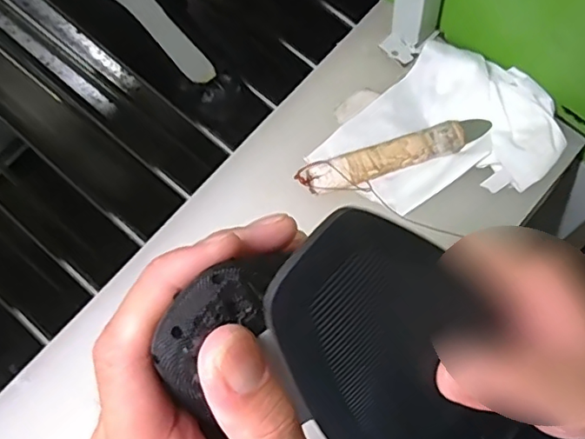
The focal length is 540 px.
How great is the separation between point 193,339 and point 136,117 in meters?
0.718

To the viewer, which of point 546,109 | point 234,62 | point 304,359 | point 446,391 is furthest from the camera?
point 234,62

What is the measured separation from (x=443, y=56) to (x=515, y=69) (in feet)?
0.209

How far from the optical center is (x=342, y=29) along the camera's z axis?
24.00 inches

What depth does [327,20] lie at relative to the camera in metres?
0.615

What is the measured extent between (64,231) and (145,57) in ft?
1.015

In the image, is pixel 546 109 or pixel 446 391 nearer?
pixel 446 391

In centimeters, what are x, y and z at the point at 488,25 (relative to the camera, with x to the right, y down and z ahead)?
(17.4, -16.8, 47.8)

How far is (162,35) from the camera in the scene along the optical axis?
558 mm

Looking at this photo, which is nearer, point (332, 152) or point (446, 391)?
point (446, 391)

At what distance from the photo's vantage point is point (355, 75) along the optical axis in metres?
0.520

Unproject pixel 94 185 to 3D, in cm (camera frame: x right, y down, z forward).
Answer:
(-28.8, -4.6, 84.2)

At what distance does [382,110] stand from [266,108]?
14.3 cm

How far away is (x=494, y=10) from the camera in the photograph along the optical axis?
46.5 cm

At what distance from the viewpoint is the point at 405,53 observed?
514 millimetres

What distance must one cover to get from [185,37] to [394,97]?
0.215 m

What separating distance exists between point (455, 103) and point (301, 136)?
14.3 centimetres

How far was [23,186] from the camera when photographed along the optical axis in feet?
2.653

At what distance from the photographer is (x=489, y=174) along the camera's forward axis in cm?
46.7

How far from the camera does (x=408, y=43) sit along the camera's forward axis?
1.685 feet

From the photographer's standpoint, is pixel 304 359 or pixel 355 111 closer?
pixel 304 359

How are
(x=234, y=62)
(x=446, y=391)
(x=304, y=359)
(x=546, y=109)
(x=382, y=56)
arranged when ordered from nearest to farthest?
(x=304, y=359)
(x=446, y=391)
(x=546, y=109)
(x=382, y=56)
(x=234, y=62)

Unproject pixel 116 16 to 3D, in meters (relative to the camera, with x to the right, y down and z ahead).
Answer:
(-0.167, -0.194, 0.570)
